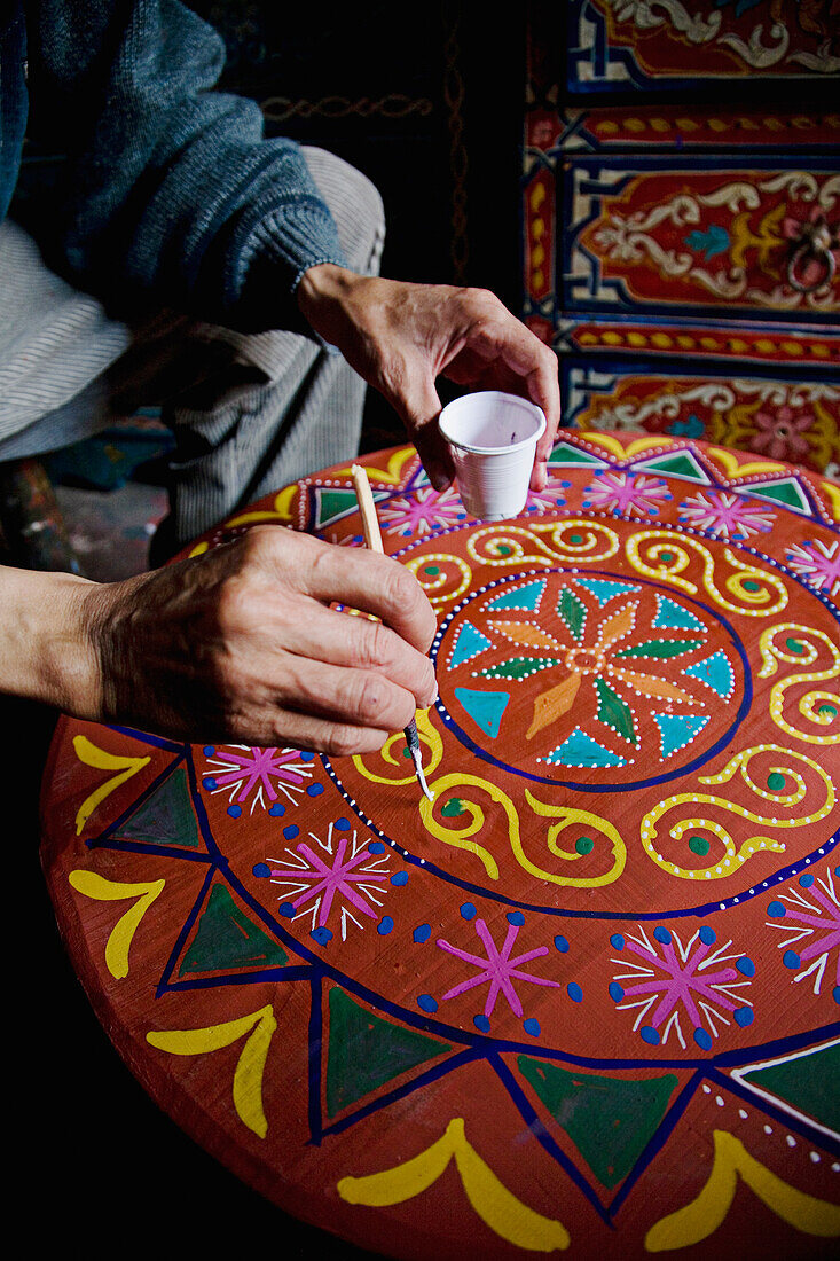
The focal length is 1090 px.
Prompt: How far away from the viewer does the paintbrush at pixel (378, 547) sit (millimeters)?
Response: 506mm

